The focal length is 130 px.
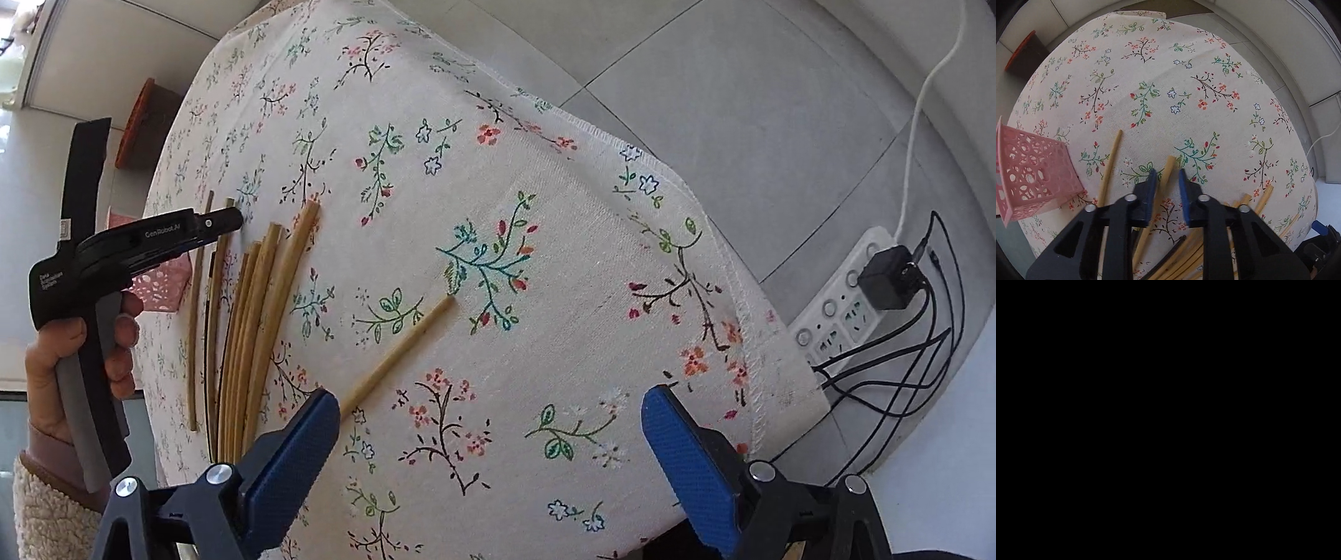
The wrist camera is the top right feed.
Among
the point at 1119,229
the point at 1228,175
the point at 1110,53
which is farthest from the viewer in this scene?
the point at 1110,53

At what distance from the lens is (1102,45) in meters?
0.146

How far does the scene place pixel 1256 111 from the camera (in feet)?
0.429

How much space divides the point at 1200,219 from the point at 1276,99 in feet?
0.611

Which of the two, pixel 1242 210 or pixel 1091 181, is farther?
pixel 1091 181

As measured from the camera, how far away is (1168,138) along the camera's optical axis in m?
0.129

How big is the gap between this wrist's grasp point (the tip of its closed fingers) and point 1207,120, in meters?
0.068

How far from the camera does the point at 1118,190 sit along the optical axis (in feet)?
0.402

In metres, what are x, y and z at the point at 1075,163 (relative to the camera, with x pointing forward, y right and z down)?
(0.127, -0.110, 0.026)

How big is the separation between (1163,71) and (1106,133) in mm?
95

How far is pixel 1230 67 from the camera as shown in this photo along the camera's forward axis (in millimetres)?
140

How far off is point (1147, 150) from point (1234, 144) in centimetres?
8.9

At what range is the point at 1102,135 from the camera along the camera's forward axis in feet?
0.428

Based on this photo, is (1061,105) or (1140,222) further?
(1061,105)

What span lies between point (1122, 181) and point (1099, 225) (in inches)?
2.52

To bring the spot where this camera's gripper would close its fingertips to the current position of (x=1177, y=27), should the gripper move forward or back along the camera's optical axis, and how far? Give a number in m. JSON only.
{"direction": "forward", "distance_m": 0.020}

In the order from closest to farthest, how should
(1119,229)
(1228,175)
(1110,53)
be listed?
(1119,229) → (1228,175) → (1110,53)

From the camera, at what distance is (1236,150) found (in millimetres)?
126

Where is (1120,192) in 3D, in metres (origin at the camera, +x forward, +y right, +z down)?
(0.122, -0.049, 0.052)

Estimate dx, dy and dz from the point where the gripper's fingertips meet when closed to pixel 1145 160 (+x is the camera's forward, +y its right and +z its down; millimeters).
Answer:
(-4, -22, -16)

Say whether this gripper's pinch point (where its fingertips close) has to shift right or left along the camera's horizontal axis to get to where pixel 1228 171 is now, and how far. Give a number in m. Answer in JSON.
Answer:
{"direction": "right", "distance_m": 0.061}

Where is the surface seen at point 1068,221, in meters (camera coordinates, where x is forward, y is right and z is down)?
(0.115, -0.135, 0.110)

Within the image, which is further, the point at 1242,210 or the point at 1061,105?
the point at 1061,105

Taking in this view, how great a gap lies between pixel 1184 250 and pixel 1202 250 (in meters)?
0.021

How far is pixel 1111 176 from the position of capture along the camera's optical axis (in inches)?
4.90

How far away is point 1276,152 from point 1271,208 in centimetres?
7.1

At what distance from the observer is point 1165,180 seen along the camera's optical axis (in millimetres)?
122
